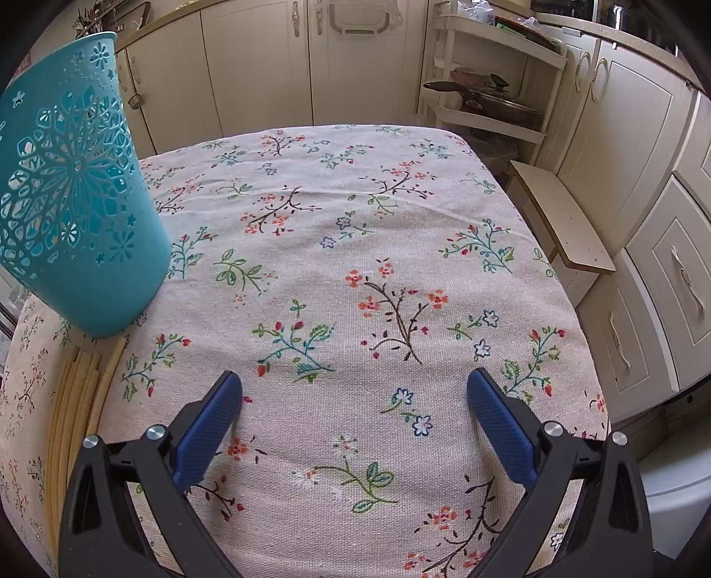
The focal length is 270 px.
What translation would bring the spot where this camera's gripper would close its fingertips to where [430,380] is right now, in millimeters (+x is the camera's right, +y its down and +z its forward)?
(32, 0, -16)

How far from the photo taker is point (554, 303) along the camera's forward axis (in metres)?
0.133

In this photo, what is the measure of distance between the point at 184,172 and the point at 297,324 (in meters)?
0.226

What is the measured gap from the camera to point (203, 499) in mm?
80

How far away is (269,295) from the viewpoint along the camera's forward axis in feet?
0.455

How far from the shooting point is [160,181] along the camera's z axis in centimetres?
21.5

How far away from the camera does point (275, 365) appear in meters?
0.118

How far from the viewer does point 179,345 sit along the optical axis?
122mm

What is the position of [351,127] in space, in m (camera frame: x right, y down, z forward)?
(-0.005, -0.185, 0.257)

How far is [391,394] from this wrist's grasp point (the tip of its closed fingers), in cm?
2.4

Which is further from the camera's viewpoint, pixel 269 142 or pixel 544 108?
pixel 544 108

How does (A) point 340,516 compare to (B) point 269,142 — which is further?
(B) point 269,142

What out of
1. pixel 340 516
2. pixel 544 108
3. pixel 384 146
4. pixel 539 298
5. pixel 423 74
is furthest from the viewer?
pixel 423 74

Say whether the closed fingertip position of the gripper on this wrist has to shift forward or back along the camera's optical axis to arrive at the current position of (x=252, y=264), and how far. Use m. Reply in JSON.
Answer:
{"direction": "forward", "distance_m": 0.021}

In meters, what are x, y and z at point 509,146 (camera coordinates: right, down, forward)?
(0.515, -0.505, 0.705)

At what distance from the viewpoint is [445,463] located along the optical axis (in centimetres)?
9.2

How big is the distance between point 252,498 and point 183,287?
123 millimetres

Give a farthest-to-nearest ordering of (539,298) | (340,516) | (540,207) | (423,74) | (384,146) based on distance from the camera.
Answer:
(423,74) > (540,207) > (384,146) > (539,298) > (340,516)

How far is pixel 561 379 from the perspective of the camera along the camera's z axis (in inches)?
4.22

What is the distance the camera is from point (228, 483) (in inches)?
3.38

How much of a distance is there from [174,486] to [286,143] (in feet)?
0.927

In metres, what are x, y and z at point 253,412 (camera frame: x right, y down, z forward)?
(-0.044, 0.050, 0.105)

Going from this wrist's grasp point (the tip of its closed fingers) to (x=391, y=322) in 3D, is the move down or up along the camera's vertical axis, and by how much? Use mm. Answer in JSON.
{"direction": "up", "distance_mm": 25}

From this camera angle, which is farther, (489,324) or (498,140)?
(498,140)

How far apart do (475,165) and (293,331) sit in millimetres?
218

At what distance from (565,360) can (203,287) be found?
0.208 metres

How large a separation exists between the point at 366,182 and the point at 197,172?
17.1cm
